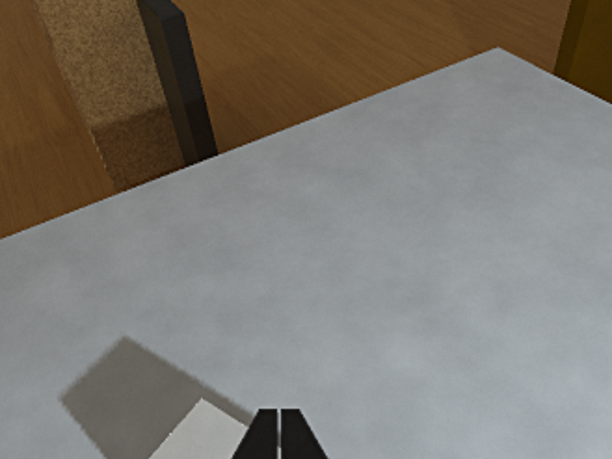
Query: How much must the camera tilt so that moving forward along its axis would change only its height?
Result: around 48°
